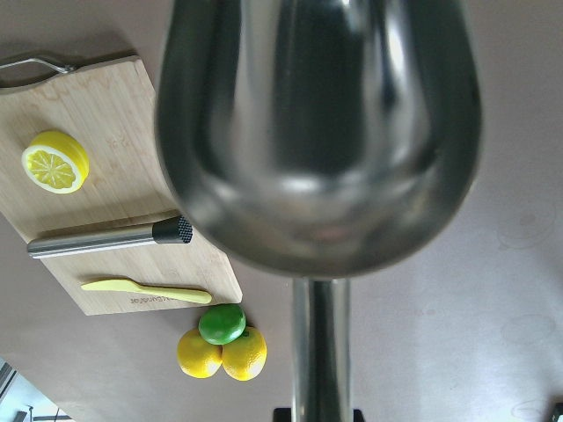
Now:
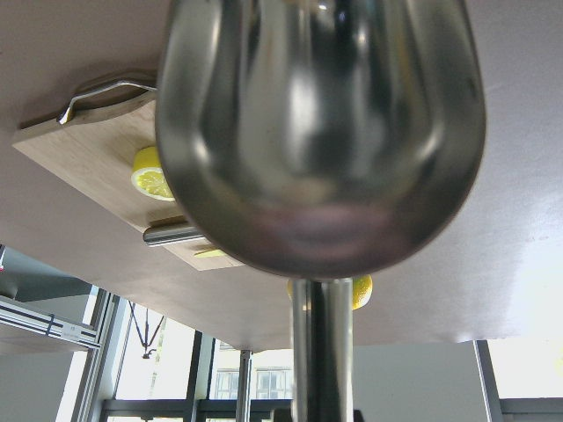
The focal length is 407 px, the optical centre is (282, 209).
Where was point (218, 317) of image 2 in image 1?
[106, 406]
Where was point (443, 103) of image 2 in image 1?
moved
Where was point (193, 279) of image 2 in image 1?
[81, 335]
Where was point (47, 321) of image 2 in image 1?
out of view
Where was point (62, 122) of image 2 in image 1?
out of view
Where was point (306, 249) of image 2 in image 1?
moved
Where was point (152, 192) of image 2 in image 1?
[40, 178]
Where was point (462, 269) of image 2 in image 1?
[361, 351]
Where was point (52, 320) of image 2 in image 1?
out of view
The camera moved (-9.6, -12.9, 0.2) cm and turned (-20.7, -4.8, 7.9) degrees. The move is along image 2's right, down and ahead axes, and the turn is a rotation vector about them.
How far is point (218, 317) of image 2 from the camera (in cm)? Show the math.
Same point in image 1: (106, 406)
Lens distortion: small
With the camera's turn undone = (106, 406) rotated by (20.7, 4.8, -7.9) degrees = (176, 260)
Disparity in y = 260 - 317 = -57 px
Pixels from centre = 260 - 209 = 51 px
Depth = (focal length * move down - pixels from centre * move ahead) / disparity = (407 * (-12.9) - 51 * 0.2) / (-57) = (-5250.3 - 10.2) / (-57) = -5260.5 / (-57) = 92.3 cm
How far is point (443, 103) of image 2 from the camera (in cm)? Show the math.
Same point in image 1: it moved, so can't triangulate
Depth by eye: about 10.5 cm
